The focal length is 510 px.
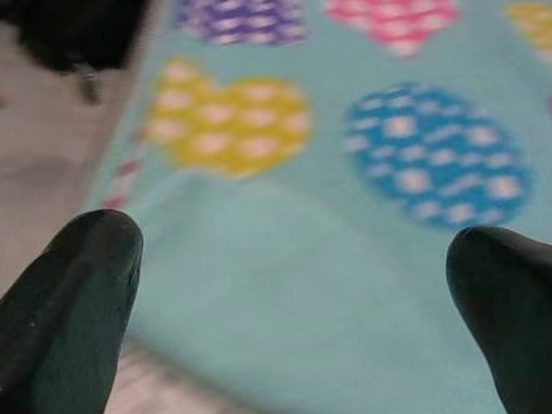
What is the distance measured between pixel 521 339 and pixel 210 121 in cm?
28.2

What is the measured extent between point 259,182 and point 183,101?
8.8 cm

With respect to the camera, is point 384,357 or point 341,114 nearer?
point 384,357

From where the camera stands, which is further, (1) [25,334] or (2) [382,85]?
(2) [382,85]

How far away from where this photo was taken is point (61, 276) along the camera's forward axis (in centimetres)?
7.0

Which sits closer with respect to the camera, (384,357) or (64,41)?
(384,357)

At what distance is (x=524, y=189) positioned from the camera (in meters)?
0.336

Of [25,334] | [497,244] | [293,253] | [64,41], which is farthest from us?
[64,41]

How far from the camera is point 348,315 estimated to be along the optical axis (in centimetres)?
25.2

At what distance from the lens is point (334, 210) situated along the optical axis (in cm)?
29.9

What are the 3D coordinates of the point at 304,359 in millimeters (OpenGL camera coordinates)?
(13, -71, -234)

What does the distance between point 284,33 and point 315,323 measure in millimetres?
268

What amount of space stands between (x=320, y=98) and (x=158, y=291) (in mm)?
198

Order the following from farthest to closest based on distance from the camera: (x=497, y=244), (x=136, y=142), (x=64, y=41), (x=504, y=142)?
(x=64, y=41) → (x=504, y=142) → (x=136, y=142) → (x=497, y=244)

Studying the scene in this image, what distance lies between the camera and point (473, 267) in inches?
3.76

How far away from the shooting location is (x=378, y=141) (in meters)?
0.347

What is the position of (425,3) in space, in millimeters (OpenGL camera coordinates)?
(147, 201, -496)

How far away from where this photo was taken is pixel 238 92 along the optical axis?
361 millimetres

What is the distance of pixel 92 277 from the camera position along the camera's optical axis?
0.239ft

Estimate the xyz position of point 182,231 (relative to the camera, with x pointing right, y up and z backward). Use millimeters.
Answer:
(-50, -13, -267)

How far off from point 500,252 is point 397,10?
0.443 metres

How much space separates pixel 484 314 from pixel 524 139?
324 mm

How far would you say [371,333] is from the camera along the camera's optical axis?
247mm
